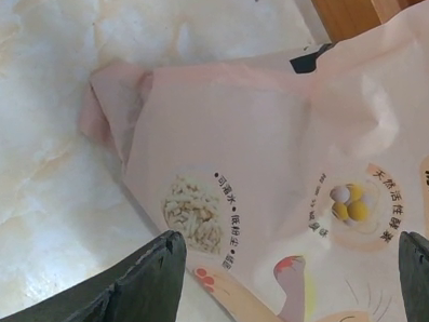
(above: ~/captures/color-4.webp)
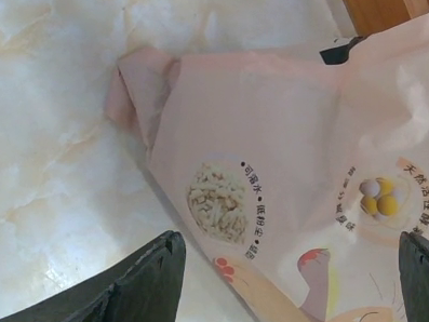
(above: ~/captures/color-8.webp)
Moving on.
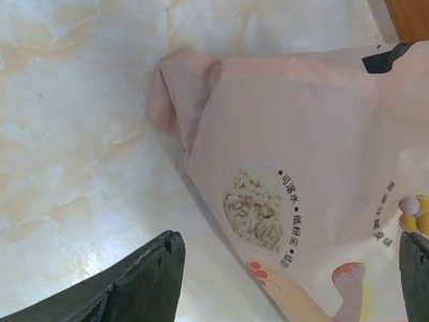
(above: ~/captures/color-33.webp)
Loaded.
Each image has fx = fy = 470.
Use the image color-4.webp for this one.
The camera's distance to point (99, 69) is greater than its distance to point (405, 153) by 0.098 metres.
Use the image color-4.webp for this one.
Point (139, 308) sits 0.109 metres from the camera.
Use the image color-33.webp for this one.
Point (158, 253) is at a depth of 0.128 metres.
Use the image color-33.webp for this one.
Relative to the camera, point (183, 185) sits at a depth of 0.259 metres.
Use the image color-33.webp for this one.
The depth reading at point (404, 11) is 0.293 metres.
